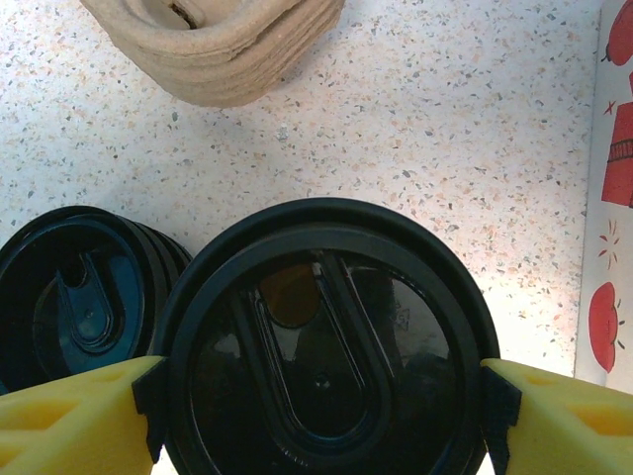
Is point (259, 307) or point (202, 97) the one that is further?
point (202, 97)

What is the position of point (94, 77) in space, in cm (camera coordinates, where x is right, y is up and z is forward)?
(-13.2, 9.5, 22.7)

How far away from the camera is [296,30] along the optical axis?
156mm

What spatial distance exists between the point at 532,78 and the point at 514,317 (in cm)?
13.3

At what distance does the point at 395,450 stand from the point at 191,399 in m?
0.050

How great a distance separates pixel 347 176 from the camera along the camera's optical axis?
0.700 feet

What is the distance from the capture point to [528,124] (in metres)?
0.211

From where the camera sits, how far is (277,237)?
0.089 metres

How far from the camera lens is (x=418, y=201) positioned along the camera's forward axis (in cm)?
21.0

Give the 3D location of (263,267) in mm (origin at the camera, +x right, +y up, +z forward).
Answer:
(-12, -7, 90)

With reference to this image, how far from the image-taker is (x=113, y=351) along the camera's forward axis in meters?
0.166

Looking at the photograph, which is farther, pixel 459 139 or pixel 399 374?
pixel 459 139

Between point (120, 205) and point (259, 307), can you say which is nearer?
point (259, 307)

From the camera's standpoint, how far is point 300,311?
93mm

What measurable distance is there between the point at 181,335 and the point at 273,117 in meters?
0.158

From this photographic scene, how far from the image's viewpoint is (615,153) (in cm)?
18.5

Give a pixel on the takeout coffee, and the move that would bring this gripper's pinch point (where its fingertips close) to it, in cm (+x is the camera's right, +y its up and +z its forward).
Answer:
(321,336), offset (0.0, 1.0, -0.1)
